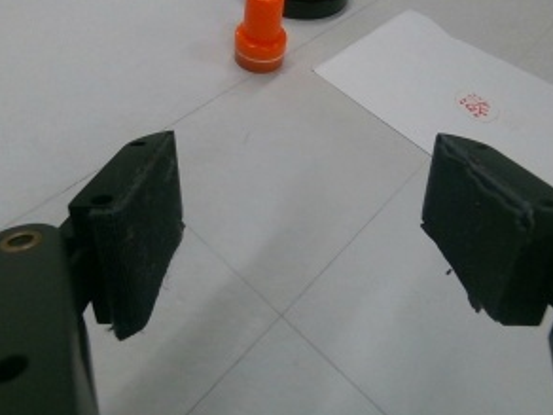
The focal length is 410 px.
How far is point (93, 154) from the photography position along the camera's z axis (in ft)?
0.544

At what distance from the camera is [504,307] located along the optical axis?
8.3 cm

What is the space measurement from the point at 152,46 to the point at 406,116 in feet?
0.434

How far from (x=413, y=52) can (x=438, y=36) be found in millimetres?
26

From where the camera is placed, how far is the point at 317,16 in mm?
236

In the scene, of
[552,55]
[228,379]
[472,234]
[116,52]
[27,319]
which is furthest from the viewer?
[552,55]

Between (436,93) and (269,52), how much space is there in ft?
0.297

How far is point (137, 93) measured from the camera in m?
0.187

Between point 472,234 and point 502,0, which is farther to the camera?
point 502,0

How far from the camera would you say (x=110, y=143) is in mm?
170

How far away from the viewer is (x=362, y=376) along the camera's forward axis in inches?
5.23

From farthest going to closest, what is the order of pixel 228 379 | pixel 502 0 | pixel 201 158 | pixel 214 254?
pixel 502 0, pixel 201 158, pixel 214 254, pixel 228 379

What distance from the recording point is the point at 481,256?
88 millimetres

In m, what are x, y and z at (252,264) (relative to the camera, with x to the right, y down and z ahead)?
(-0.009, 0.021, 0.149)

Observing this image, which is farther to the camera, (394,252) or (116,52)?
(116,52)

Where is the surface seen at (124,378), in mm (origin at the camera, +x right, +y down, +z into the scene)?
(-46, 51, 123)

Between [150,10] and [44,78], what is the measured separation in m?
0.073

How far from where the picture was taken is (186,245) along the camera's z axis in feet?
0.491

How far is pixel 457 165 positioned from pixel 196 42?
0.163 metres

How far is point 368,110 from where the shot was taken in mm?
201

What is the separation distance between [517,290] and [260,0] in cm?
15.7

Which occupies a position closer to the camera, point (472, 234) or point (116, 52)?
point (472, 234)

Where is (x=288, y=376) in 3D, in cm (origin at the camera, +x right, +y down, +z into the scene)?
(0.4, 5.3, 13.0)
